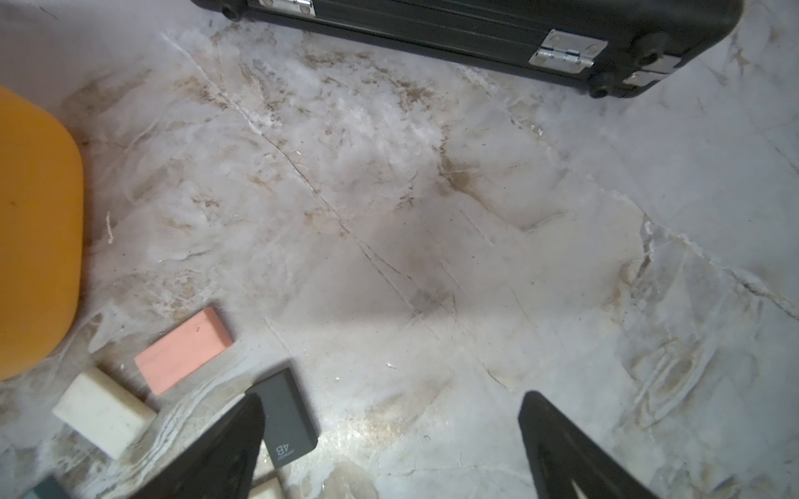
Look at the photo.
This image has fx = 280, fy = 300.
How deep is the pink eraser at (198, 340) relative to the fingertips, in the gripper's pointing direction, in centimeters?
5.7

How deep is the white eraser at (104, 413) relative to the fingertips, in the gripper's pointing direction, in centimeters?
3.5

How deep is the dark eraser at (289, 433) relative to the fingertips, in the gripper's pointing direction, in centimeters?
3.4

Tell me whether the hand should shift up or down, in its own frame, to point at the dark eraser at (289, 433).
down

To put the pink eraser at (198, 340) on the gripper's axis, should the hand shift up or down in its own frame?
down

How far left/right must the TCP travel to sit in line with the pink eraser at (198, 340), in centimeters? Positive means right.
-11.1

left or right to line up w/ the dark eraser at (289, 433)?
left

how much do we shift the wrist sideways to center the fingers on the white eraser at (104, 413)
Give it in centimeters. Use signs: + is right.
-15.8

